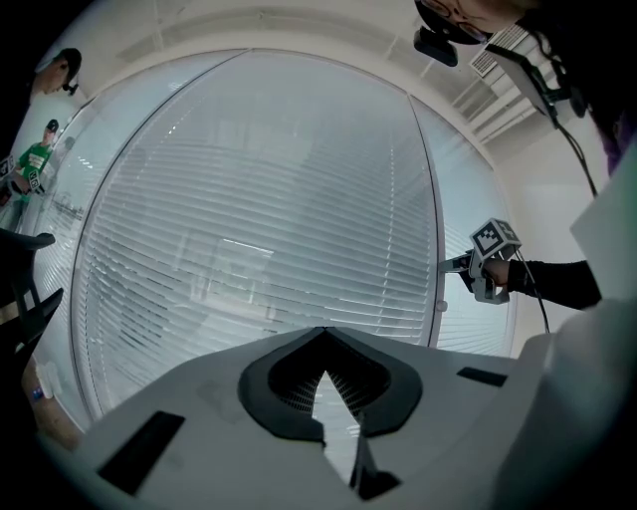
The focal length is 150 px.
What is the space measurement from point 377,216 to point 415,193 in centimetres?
19.0

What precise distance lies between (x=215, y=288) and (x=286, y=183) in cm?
24.2

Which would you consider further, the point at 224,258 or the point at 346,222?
the point at 346,222

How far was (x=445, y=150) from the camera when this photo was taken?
1.805 feet

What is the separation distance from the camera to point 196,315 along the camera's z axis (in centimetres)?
20.7

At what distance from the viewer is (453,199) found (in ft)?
1.51

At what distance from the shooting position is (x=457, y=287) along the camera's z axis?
1.269ft

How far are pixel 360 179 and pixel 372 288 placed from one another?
261mm

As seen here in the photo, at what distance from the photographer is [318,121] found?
361 millimetres

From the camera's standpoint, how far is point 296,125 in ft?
1.10

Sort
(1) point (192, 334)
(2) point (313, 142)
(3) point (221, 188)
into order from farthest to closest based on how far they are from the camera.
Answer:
(2) point (313, 142), (3) point (221, 188), (1) point (192, 334)

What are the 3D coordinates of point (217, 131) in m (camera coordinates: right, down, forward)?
(-0.267, -0.316, 0.279)

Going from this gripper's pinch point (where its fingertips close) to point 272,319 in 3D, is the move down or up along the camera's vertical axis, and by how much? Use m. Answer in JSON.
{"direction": "down", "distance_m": 0.060}

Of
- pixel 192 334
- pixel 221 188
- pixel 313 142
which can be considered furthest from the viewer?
pixel 313 142

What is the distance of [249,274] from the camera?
0.800 ft

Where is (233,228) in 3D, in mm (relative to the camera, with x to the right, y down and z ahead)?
(-159, -46, 249)

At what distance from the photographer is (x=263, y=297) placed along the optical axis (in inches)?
9.58

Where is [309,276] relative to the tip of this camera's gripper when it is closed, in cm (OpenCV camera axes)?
(-2.9, -1.2, 15.9)

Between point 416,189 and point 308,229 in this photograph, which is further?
point 416,189

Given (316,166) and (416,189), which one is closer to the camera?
(316,166)

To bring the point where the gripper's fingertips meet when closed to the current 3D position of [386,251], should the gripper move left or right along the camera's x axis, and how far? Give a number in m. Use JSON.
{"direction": "right", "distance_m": 0.142}

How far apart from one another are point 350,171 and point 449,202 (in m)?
0.42

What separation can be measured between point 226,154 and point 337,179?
0.866 ft

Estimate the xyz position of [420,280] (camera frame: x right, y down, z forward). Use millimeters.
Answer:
(256, 68, 340)

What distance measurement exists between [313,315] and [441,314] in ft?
1.19

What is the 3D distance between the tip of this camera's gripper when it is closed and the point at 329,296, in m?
0.17

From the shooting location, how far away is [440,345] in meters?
0.33
